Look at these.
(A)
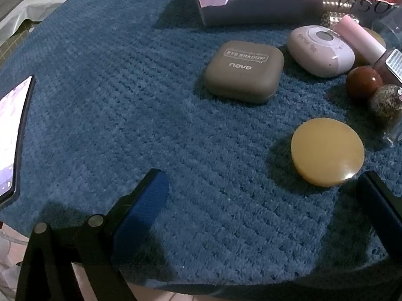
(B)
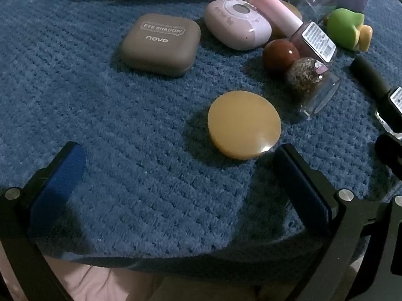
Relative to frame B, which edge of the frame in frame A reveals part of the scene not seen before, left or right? left
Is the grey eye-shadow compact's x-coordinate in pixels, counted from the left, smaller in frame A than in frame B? no
